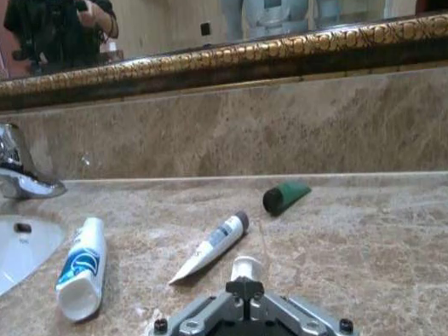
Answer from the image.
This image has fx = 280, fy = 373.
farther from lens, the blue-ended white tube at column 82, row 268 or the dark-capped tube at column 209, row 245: the dark-capped tube
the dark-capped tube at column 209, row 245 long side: 10.6 cm
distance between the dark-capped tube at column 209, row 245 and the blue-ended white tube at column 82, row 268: 12.4 cm
